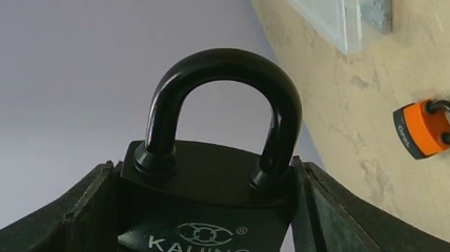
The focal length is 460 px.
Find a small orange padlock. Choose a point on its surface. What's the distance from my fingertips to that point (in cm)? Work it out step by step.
Where the fingertips would meet: pixel (209, 165), depth ~ 14.8 cm
Small orange padlock: pixel (428, 133), depth ~ 35.4 cm
Forward = object depth - fingertip depth = 35.4 - 14.8 = 20.6 cm
Right of the fingertips ~ 16.8 cm
Down from the fingertips ~ 1.2 cm
Distance = sqrt(forward**2 + right**2 + down**2) = sqrt(20.6**2 + 16.8**2 + 1.2**2) = 26.6 cm
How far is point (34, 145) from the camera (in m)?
0.783
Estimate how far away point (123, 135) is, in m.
0.790
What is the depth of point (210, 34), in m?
0.834
